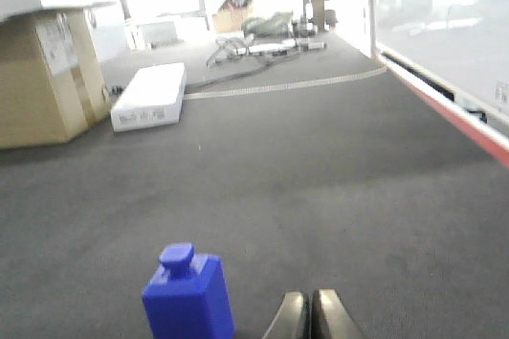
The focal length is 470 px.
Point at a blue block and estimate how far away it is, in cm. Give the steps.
Position in the image: (186, 301)
Edges: (149, 316), (227, 300)
Size in pixels = √((227 - 149)² + (316 - 300)²) = 80 px
Real size ≈ 5.7 cm
Distance = focal length · real size / size in pixels = 470 · 5.7 / 80 = 33.5 cm
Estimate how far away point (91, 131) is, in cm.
106.5
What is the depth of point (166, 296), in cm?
32.2
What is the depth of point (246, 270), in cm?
46.9
